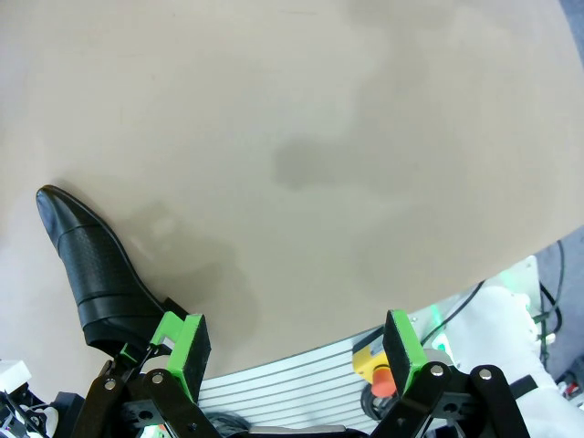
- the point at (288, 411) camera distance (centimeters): 66.2
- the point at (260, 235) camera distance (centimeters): 31.7
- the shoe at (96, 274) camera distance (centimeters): 29.1
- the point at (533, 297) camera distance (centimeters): 44.4
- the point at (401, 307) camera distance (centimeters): 33.7
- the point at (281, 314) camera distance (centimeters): 35.7
